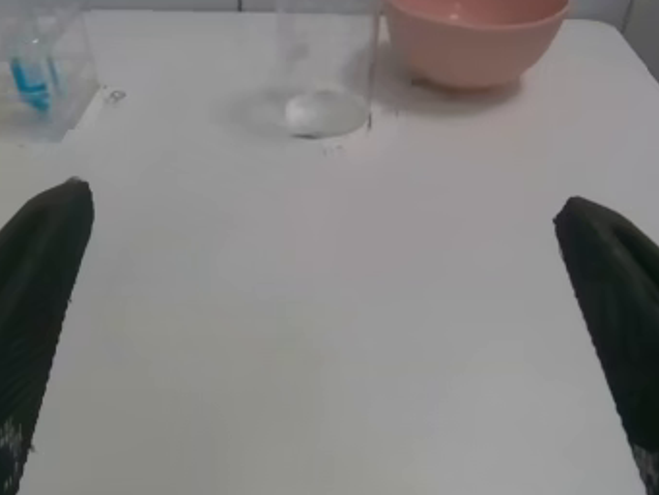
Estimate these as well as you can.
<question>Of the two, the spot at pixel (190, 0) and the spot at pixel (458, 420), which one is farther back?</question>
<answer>The spot at pixel (190, 0), it's more distant.</answer>
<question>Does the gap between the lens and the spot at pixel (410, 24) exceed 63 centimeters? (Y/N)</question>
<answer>N</answer>
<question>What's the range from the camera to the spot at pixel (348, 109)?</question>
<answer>Maybe 50.5 centimeters.</answer>
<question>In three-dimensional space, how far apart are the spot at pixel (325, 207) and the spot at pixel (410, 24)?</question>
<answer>It's about 17.2 centimeters.</answer>
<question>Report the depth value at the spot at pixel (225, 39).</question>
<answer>Looks like 61.0 centimeters.</answer>
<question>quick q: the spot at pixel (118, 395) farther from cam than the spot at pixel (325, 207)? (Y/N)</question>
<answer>N</answer>
